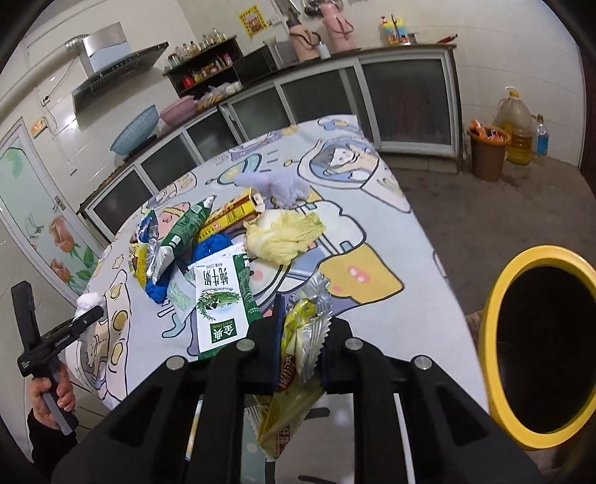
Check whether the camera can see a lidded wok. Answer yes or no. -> no
If I'm looking through this camera, how far away is the yellow snack wrapper located at (298, 357)? Use a full sentence. It may not be in the frame, in which case answer 'NOT_FOUND'. -> As far as I can tell, the yellow snack wrapper located at (298, 357) is 3.4 inches from the camera.
Determine whether the cabbage leaf or the surface at (276, 55) is closer to the camera. Use a full sentence. It may not be in the frame, in which case answer 'NOT_FOUND'. -> The nearer to the camera, of the cabbage leaf and the surface at (276, 55), is the cabbage leaf.
